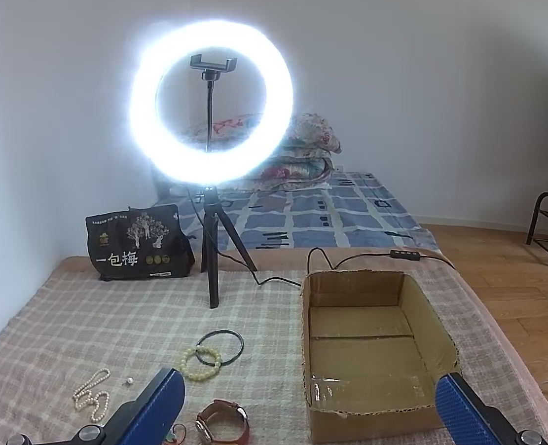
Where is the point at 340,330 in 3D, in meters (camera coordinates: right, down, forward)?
(0.097, 0.158, 0.417)

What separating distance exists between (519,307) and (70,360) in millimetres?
1448

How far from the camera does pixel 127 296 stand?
0.550 meters

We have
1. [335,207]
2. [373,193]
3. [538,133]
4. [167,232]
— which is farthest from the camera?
[538,133]

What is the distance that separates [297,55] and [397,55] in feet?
1.830

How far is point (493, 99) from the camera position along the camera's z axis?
4.674 ft

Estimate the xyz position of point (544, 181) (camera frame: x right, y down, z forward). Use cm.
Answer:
(188.3, -41.5, 151.6)

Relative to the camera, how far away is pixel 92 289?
1.897 ft

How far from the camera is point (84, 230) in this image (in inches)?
31.82

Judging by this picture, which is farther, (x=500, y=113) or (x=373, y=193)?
(x=500, y=113)

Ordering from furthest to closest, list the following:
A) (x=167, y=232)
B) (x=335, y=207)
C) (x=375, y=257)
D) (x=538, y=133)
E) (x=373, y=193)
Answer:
(x=538, y=133) > (x=373, y=193) > (x=335, y=207) > (x=375, y=257) > (x=167, y=232)

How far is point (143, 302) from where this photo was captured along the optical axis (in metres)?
0.527

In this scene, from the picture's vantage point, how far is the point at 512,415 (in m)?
0.224

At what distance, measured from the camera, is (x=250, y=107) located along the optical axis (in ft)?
5.319

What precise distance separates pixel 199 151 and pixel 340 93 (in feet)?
4.402

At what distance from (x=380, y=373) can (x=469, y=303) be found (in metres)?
0.246

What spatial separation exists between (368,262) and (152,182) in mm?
1024

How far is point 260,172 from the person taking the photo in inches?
50.23

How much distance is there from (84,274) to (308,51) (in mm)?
1531

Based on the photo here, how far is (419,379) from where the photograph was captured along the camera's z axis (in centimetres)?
30.7

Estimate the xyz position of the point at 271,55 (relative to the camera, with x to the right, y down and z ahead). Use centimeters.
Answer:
(-1.0, -25.0, 40.2)

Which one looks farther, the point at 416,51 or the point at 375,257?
the point at 416,51

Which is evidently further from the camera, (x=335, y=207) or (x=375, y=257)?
(x=335, y=207)
